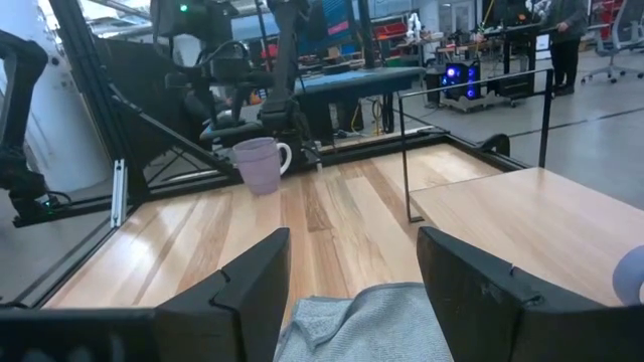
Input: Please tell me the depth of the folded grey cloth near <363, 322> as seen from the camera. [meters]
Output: 0.286
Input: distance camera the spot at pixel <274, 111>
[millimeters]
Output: 698
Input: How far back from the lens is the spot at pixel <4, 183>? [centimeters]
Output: 69.1
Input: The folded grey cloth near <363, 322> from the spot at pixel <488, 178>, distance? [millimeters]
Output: 296
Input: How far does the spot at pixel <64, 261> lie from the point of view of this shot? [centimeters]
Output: 53.2
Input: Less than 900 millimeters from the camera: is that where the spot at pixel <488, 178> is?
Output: Yes
